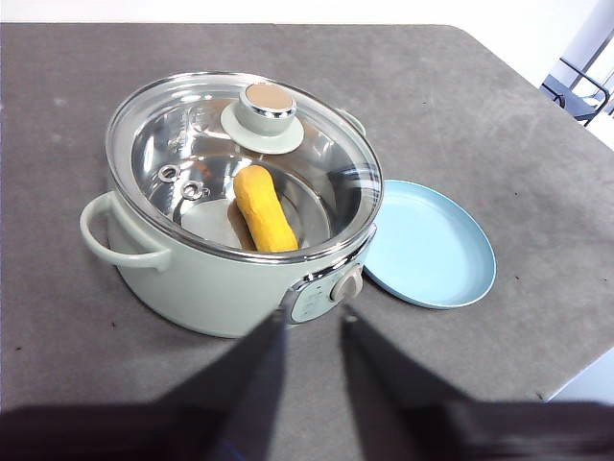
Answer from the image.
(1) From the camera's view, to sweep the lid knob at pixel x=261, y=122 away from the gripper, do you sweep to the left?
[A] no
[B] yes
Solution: B
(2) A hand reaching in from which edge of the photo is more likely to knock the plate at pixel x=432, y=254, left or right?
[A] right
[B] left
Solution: A
